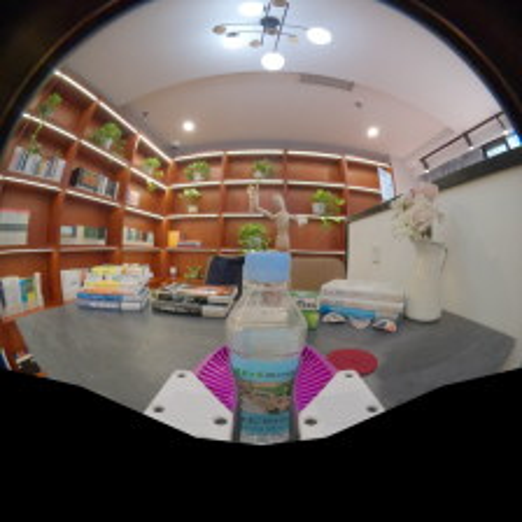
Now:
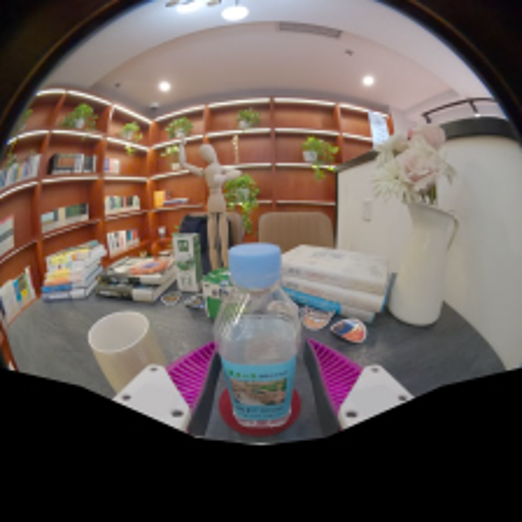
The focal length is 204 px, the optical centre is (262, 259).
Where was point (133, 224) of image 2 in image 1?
[147, 260]
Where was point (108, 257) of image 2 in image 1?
hidden
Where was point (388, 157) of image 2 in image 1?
[400, 211]
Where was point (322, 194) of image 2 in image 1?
[329, 244]
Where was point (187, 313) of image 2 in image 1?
hidden
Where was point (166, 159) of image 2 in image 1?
[183, 201]
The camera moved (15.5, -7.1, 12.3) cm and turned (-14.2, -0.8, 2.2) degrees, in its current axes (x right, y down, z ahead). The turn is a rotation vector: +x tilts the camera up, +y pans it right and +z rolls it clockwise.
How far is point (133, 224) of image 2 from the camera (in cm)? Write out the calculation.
Same point in image 1: (147, 260)
Lens distortion: too large to triangulate
Depth by eye ≈ 230.3 cm
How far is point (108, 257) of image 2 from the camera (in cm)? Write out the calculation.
Same point in image 1: hidden, so can't triangulate
Depth by eye ≈ 171.6 cm
